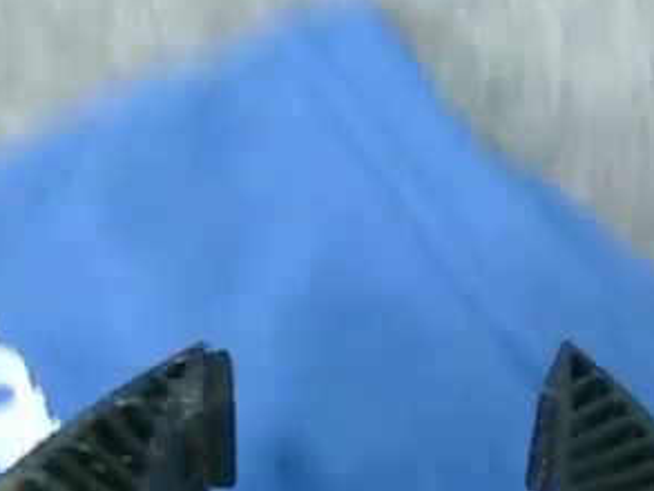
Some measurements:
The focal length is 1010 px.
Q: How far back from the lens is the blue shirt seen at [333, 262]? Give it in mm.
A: 177
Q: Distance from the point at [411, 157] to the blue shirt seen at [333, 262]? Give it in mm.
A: 23
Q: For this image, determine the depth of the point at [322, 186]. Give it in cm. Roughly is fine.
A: 18
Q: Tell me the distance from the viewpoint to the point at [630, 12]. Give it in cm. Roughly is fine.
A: 19
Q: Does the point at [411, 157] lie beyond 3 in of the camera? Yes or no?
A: Yes
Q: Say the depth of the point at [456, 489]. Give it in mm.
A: 178
